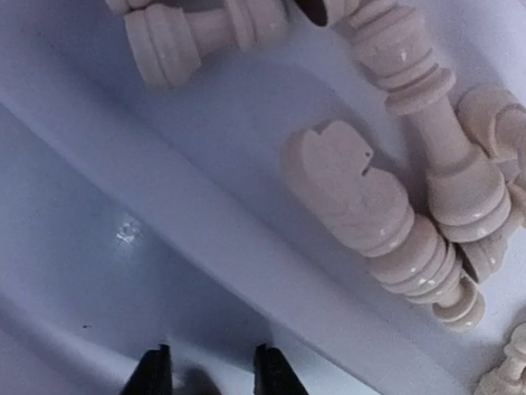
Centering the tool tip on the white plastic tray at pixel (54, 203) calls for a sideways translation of 1.4 in to the left.
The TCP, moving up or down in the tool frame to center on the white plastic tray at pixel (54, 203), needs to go 1.7 in up.
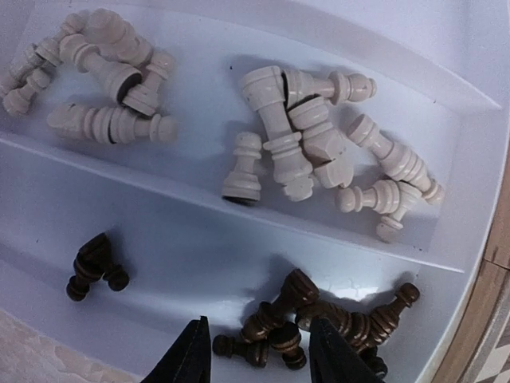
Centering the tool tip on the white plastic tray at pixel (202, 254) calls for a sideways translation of 1.0 in to the left.
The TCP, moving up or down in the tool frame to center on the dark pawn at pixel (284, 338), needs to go 0.9 in down.
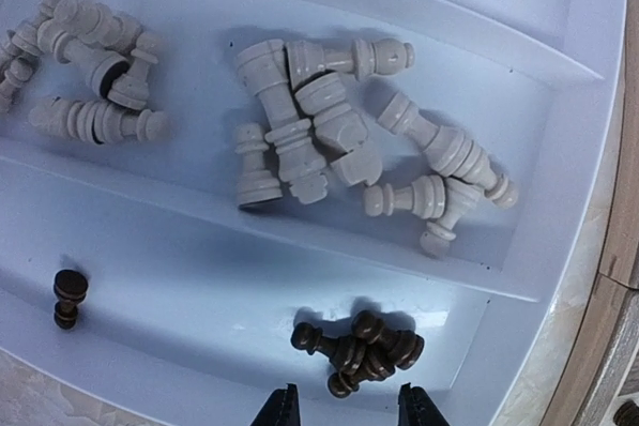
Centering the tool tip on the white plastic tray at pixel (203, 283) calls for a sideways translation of 2.2 in to the left.
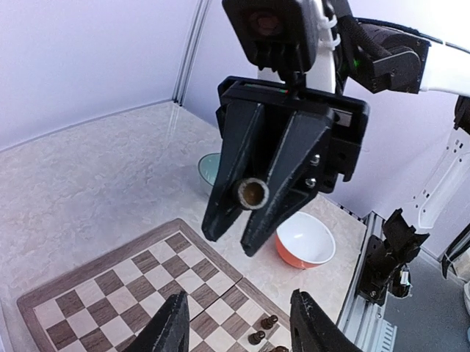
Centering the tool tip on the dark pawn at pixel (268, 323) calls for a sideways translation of 1.6 in to the right.
